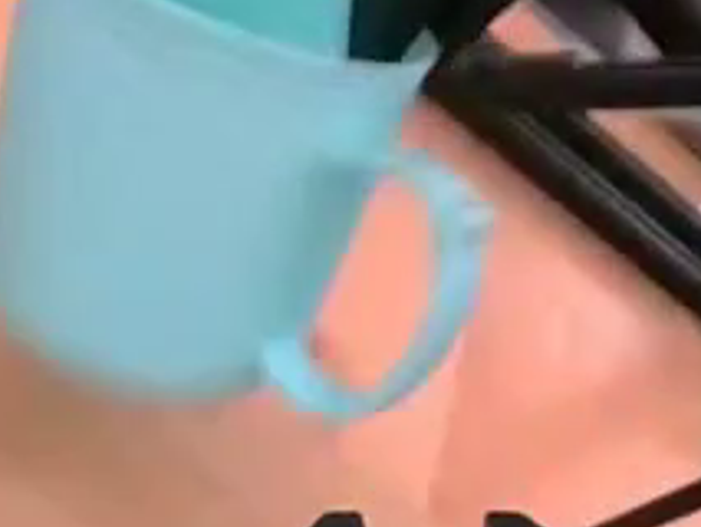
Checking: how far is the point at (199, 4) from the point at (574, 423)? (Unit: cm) Between the point at (199, 4) and the point at (574, 423), the distance is 32.0 centimeters.
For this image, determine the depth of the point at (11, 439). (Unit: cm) From the viewpoint of this photo, the point at (11, 439) is 27.0 centimeters away.
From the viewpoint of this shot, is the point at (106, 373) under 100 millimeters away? no
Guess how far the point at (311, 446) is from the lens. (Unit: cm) The distance between the lens and the point at (311, 446) is 33.2 centimeters.
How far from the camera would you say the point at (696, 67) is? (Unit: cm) The estimated depth of the point at (696, 67) from the camera is 57.7 centimeters.
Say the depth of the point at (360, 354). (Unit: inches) The camera sees the point at (360, 354) at a depth of 17.4 inches.
